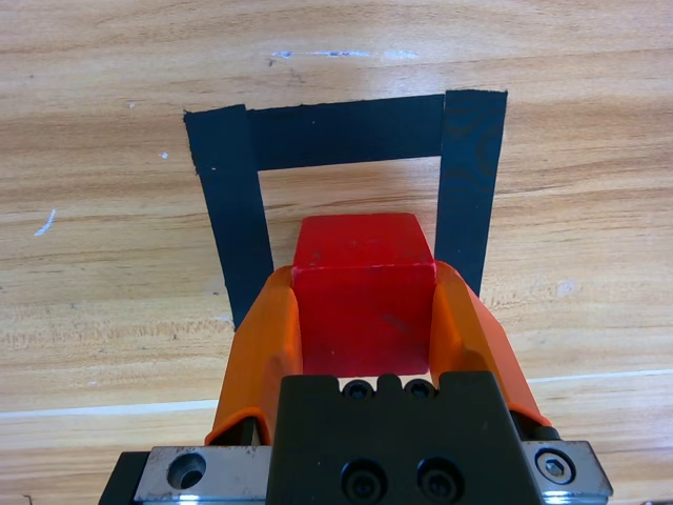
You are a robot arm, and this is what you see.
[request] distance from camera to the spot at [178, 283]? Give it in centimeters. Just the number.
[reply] 16.1
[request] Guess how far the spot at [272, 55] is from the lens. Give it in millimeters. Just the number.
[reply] 122
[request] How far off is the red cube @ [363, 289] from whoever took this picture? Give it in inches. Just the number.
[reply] 4.5
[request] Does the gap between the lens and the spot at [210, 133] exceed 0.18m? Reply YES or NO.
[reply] NO
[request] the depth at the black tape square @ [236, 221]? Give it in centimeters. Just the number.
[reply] 14.9
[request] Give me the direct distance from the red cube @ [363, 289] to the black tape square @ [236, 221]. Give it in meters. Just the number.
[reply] 0.059
